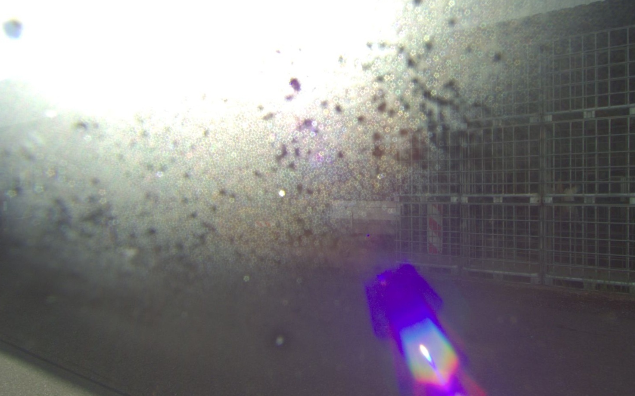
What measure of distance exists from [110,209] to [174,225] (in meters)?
5.38

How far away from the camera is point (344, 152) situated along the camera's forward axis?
24966 mm

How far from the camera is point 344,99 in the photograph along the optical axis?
16475mm

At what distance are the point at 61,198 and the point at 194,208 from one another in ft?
22.4

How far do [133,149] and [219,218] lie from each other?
75.0 feet

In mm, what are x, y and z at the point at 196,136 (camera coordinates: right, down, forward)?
(-7270, -3597, 25941)

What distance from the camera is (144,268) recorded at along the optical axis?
8200 millimetres

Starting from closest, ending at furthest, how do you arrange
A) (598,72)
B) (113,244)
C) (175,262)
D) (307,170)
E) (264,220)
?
(598,72) → (175,262) → (264,220) → (113,244) → (307,170)

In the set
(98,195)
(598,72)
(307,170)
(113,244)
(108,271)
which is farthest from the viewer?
(98,195)

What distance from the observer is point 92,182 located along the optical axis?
2244 cm

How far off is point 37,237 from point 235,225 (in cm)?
715

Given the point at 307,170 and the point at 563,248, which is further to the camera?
the point at 307,170

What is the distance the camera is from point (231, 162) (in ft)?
42.2

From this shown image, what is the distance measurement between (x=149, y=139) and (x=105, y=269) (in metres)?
21.3

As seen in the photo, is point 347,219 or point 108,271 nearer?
point 108,271

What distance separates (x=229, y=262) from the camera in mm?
8694

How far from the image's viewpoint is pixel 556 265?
6949 millimetres

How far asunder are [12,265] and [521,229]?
9766 mm

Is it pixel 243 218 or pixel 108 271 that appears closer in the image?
pixel 108 271

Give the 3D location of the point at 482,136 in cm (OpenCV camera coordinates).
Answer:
(292, -106, 730)

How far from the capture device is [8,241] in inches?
514

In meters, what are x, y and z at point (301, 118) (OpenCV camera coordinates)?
(-0.73, -3.55, 19.60)

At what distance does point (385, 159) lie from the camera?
76.6 feet
